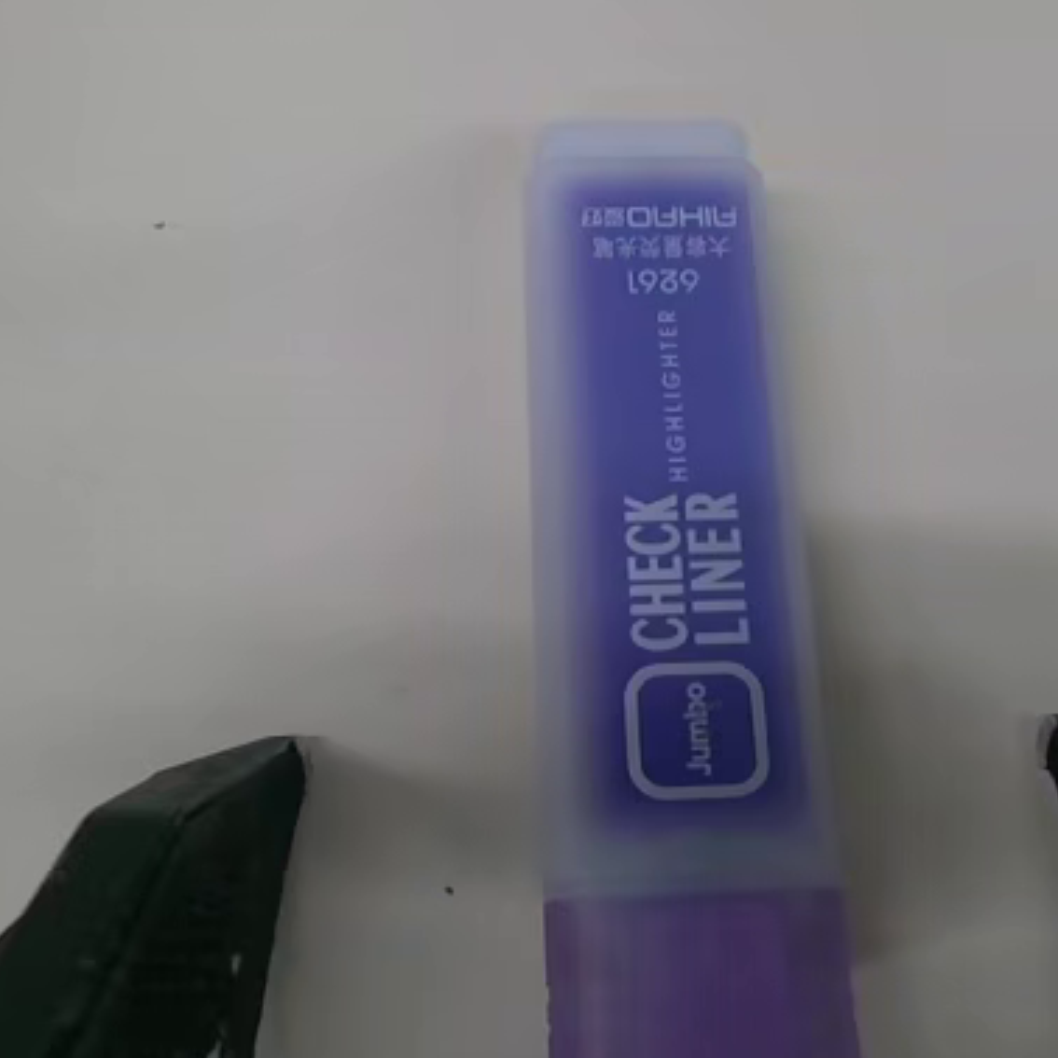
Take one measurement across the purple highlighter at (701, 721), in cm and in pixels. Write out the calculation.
Real size ≈ 2.2 cm
Opposite edges: (547, 731), (812, 715)
Size in pixels = √((812 − 547)² + (731 − 715)²) = 265 px
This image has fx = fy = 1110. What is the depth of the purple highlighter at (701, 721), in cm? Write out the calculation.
Depth = focal length × real size / size in pixels = 1110 × 2.2 / 265 = 9.2 cm
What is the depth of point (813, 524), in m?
0.11
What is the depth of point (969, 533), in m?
0.11
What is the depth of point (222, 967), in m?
0.08
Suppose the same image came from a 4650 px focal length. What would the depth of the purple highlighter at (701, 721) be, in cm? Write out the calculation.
Depth = focal length × real size / size in pixels = 4650 × 2.2 / 265 = 38.6 cm
